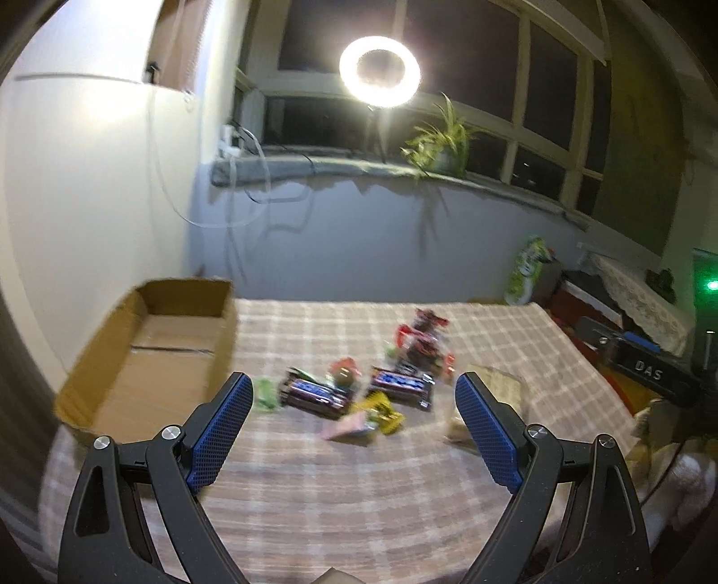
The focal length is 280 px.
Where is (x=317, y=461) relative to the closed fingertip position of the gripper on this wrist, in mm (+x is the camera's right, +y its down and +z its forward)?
(-34, 116, 93)

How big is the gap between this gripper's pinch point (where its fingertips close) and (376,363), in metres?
0.227

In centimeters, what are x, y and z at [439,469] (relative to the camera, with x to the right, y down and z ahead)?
(8.4, 16.7, 22.4)

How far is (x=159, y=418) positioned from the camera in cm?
22.0

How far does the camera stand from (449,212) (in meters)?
0.830

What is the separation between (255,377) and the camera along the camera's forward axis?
303 millimetres

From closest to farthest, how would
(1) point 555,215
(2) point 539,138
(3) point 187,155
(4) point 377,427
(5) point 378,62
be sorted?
1. (4) point 377,427
2. (3) point 187,155
3. (5) point 378,62
4. (1) point 555,215
5. (2) point 539,138

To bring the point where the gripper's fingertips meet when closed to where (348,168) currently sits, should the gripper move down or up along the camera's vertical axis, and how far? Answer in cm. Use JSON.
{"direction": "up", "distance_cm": 40.1}

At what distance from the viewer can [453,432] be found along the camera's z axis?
0.247 m

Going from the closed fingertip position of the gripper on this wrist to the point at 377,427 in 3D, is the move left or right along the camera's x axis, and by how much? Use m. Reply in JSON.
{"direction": "right", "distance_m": 0.024}

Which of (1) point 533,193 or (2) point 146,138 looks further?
(1) point 533,193

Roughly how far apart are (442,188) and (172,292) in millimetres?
779

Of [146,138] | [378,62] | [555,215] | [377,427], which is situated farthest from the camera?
[555,215]

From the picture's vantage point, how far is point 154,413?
222 millimetres

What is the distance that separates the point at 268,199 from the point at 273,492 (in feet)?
2.390

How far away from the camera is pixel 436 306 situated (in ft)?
1.597

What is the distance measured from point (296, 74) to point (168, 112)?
1035mm

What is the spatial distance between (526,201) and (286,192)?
2.770 feet

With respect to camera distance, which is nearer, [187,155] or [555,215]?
[187,155]

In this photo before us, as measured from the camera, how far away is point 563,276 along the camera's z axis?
0.945 metres

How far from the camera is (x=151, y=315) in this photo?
35.2 cm

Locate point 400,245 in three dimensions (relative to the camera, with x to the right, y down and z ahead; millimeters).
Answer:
(148, -172, 869)

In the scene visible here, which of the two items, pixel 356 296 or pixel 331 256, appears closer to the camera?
pixel 331 256

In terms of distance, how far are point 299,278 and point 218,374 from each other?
643 mm

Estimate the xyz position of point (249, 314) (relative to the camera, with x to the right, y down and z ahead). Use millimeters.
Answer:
(-161, 23, 401)

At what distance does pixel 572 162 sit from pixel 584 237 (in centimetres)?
113.6

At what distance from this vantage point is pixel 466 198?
811mm
